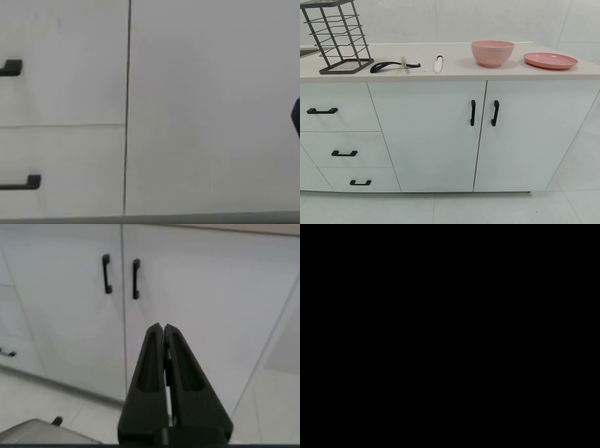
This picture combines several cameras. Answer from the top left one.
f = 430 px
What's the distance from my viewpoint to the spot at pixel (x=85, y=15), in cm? About 51.1 cm from the camera.
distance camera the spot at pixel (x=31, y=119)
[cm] Somewhere near 59.5 cm.
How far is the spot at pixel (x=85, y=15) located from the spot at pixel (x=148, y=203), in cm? Straight line: 35.2 cm.
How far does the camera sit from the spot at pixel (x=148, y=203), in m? The spot at pixel (x=148, y=203) sits about 0.727 m away.
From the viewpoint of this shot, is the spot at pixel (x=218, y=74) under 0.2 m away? No
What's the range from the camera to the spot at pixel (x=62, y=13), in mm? Approximately 507 mm.
